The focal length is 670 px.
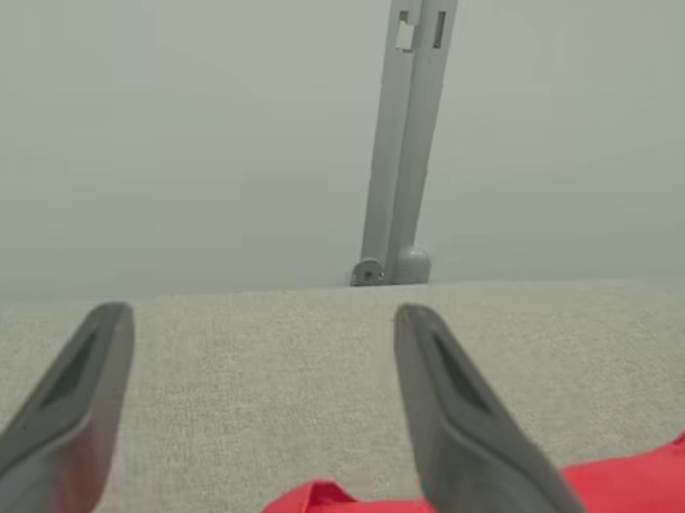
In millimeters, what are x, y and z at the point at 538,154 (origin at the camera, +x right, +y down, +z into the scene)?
(215, -113, 774)

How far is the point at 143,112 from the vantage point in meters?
0.630

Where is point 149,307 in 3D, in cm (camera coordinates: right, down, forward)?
(-11.7, 3.0, 39.0)

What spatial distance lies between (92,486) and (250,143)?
0.613 m

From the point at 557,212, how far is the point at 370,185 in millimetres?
236

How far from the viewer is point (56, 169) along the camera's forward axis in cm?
63.0

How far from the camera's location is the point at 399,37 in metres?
0.668

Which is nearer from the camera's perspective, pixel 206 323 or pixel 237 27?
pixel 206 323

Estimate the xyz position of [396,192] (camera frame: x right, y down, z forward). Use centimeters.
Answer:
(5.9, -7.1, 75.1)

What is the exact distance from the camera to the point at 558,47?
0.722 metres

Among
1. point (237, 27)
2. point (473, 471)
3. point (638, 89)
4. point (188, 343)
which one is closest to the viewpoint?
point (473, 471)

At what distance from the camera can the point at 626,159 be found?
80.5 cm

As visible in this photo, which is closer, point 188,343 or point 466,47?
point 188,343

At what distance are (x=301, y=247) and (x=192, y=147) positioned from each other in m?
0.167

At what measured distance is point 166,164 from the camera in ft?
2.157

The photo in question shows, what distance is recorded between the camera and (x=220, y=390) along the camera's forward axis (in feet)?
1.040

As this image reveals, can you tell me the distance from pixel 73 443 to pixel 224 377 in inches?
10.11

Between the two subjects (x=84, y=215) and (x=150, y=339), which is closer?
(x=150, y=339)

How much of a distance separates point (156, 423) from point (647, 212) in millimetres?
724

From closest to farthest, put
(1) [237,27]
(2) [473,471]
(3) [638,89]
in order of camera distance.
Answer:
(2) [473,471] → (1) [237,27] → (3) [638,89]

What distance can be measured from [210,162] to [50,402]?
61.0 centimetres

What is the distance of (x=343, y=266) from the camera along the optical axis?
2.511ft

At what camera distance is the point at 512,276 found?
2.757 feet
